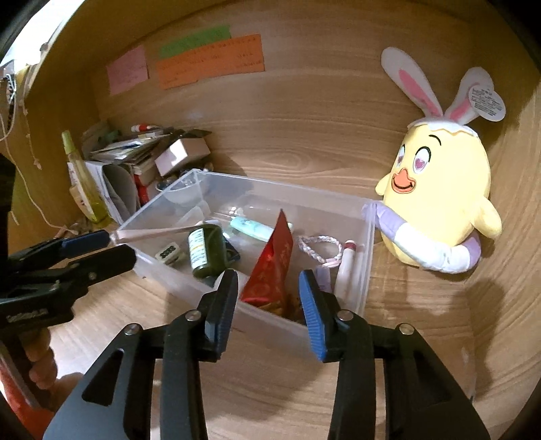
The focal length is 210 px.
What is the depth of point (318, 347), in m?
0.07
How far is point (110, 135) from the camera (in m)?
0.37
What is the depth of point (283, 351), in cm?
16.8
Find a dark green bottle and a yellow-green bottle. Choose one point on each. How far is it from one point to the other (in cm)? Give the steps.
Dark green bottle: pixel (205, 242), depth ≈ 21.3 cm
Yellow-green bottle: pixel (98, 214), depth ≈ 33.4 cm
Offset across the image ≈ 29.2 cm
Depth offset = 33.4 - 21.3 = 12.1 cm
Total distance = √(offset across the image² + depth offset²) = √(29.2² + 12.1²) = 31.6 cm
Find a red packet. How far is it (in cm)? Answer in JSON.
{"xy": [263, 290], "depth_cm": 15.8}
